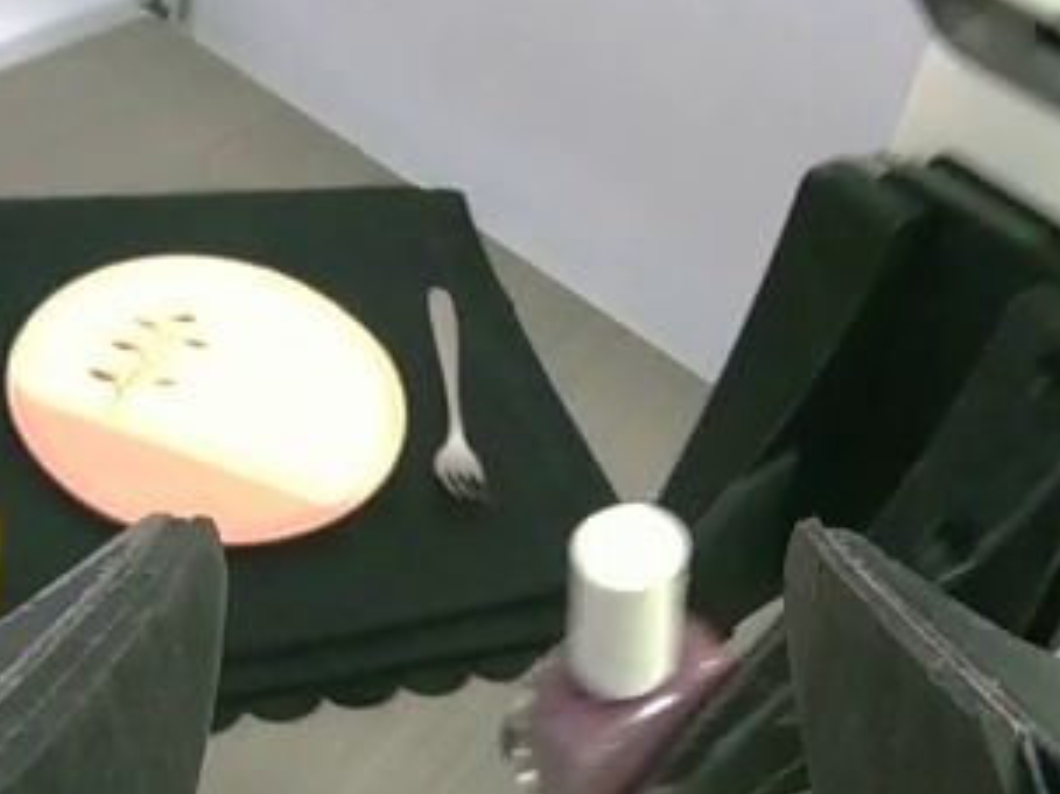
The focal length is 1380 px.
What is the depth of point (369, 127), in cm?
100.7
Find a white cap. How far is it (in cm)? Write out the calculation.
Pixel: (627, 550)
Opposite edges: (568, 601), (683, 601)
Apparent size = 683 - 568 = 115 px
True size ≈ 1.7 cm
Depth = focal length · true size / apparent size = 1380 · 1.7 / 115 = 20.4 cm
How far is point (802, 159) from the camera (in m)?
0.837
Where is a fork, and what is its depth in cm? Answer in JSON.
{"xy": [456, 466], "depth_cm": 75.6}
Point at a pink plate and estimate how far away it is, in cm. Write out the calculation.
Pixel: (187, 386)
Opposite edges: (8, 357), (403, 436)
Apparent size = √((403 - 8)² + (436 - 357)²) = 403 px
True size ≈ 21.0 cm
Depth = focal length · true size / apparent size = 1380 · 21.0 / 403 = 71.9 cm
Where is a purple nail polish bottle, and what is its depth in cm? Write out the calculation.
Pixel: (638, 666)
Opposite edges: (557, 647), (706, 697)
Apparent size = √((706 - 557)² + (697 - 647)²) = 157 px
True size ≈ 2.6 cm
Depth = focal length · true size / apparent size = 1380 · 2.6 / 157 = 22.9 cm
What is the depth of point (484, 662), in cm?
68.0
